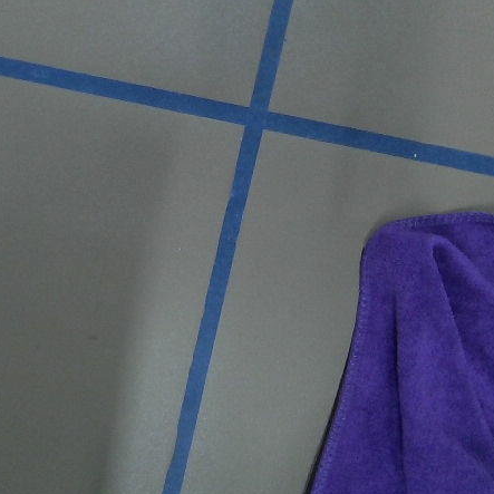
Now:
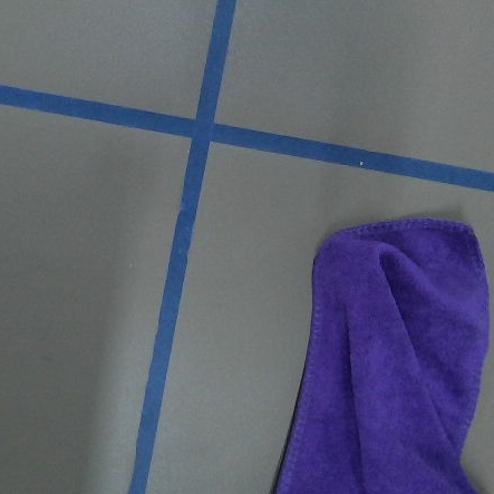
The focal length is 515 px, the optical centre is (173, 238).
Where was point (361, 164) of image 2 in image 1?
[415, 156]
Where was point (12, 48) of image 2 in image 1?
[70, 31]
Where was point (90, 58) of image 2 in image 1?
[147, 43]
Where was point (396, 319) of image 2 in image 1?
[446, 311]
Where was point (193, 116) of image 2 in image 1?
[247, 104]
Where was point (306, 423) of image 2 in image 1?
[348, 410]
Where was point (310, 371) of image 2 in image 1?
[354, 360]
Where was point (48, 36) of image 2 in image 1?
[105, 20]
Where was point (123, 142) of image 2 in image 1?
[176, 127]
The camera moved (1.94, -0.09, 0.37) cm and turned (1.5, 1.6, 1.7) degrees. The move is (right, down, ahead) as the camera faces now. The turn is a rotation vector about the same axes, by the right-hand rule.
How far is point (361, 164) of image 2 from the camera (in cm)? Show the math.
Match in image 1: (415, 156)
Lens distortion: small
Corrected for the turn = (415, 156) rotated by (-1.5, -1.6, -1.7) degrees = (394, 164)
Disparity in x = 394 - 361 = 33 px
Pixels from centre = 394 - 173 = 221 px
Depth = (focal length × move right - pixels from centre × move ahead) / disparity = (515 × 1.94 - 221 × 0.37) / 33 = (999.1 - 81.77) / 33 = 917.33 / 33 = 27.8 cm
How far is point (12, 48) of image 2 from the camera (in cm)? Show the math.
Match in image 1: (70, 31)
Lens distortion: small
Corrected for the turn = (70, 31) rotated by (-1.5, -1.6, -1.7) degrees = (50, 49)
Disparity in x = 50 - 12 = 38 px
Pixels from centre = 50 - 173 = -123 px
Depth = (focal length × move right - pixels from centre × move ahead) / disparity = (515 × 1.94 - (-123) × 0.37) / 38 = (999.1 - (-45.51)) / 38 = 1044.61 / 38 = 27.5 cm
